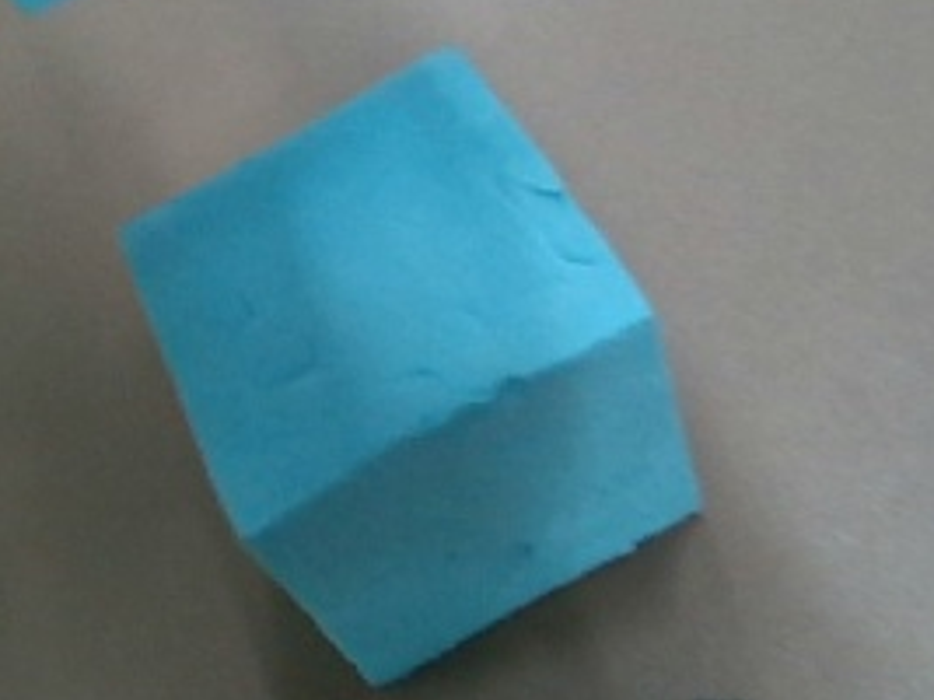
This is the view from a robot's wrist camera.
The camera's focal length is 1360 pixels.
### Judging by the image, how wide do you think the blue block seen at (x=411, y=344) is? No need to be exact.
The true width of the blue block seen at (x=411, y=344) is 6 cm.

